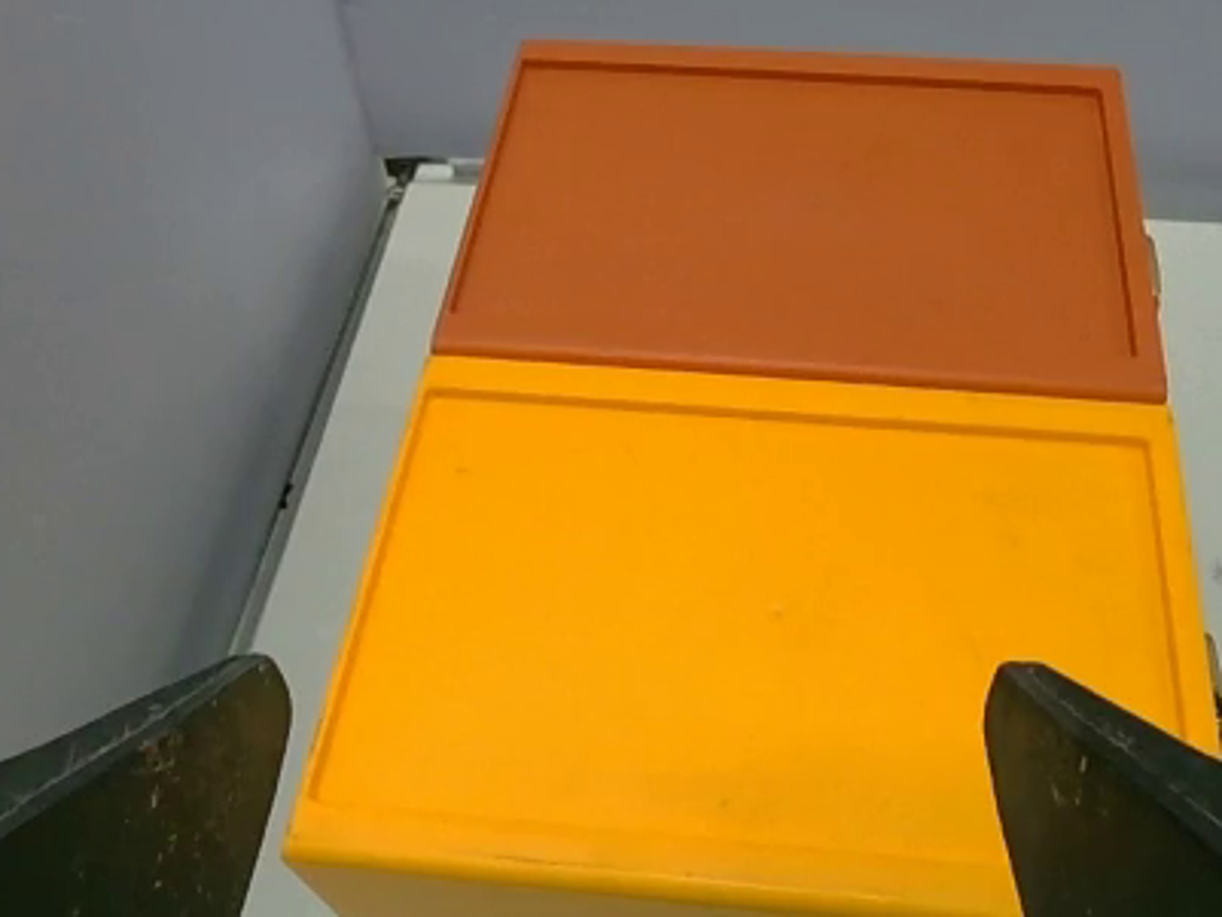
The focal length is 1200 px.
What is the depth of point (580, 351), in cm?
36.8
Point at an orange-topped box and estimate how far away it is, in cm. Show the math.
Position in the image: (857, 220)
Endpoints: (480, 192), (1143, 236)
Size in the image = √((1143 − 480)² + (236 − 192)²) = 664 px
Real size ≈ 22.2 cm
Distance from the camera = focal length × real size / size in the image = 1200 × 22.2 / 664 = 40.1 cm
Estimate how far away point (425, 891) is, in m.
0.293
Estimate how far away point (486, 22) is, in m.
0.708
